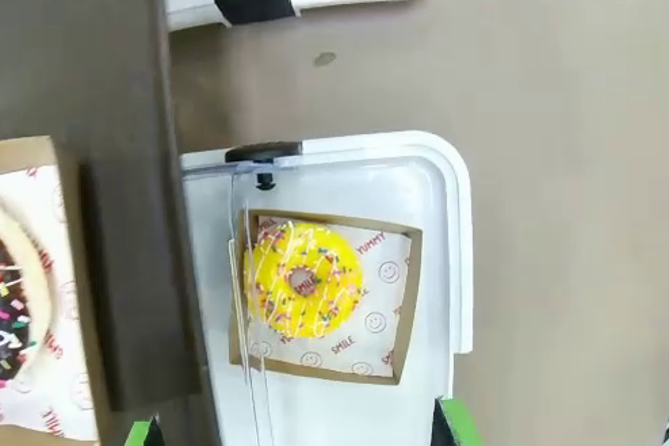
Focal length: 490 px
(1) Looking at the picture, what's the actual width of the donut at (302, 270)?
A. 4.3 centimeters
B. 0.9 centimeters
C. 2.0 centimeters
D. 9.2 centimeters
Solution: D. 9.2 centimeters
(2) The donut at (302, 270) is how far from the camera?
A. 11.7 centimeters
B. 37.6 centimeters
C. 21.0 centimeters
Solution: B. 37.6 centimeters
